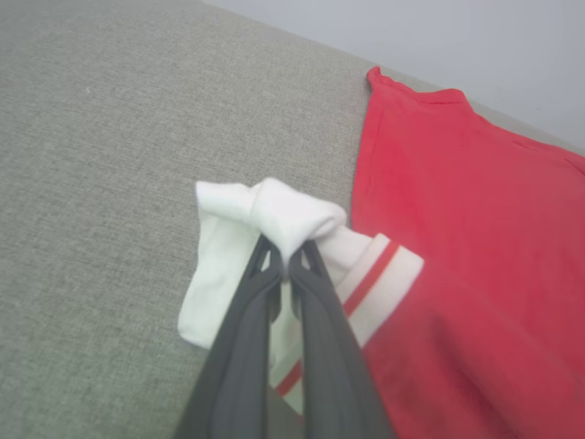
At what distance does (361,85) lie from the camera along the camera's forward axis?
296 millimetres

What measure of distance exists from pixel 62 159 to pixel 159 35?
0.165 metres

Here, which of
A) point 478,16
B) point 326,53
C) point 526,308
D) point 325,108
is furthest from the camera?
point 478,16

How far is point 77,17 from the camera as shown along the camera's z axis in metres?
0.252

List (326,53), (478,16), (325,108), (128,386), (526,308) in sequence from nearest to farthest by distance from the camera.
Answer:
(128,386) → (526,308) → (325,108) → (326,53) → (478,16)

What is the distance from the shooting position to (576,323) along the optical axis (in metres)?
0.176

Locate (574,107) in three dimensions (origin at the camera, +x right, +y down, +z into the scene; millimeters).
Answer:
(522, -208, 518)

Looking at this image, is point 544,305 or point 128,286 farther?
point 544,305

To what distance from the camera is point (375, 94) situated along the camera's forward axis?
10.57 inches

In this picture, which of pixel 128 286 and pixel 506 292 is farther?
pixel 506 292

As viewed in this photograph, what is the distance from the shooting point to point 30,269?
12.7cm

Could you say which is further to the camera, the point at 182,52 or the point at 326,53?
the point at 326,53

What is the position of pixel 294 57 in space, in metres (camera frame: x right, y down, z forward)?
(0.002, -0.165, 0.297)

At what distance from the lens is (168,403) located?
0.381ft

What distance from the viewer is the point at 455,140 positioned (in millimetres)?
260

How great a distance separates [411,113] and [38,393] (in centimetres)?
30.4

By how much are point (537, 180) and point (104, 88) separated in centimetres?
35.1

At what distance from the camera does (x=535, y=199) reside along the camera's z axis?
0.773 feet

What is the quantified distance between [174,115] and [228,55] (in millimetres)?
105

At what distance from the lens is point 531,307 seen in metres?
0.176

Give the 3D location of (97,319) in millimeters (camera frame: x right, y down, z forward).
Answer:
(-81, 42, 124)

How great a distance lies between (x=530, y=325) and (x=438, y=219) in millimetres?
79

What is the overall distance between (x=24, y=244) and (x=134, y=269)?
5.0 centimetres
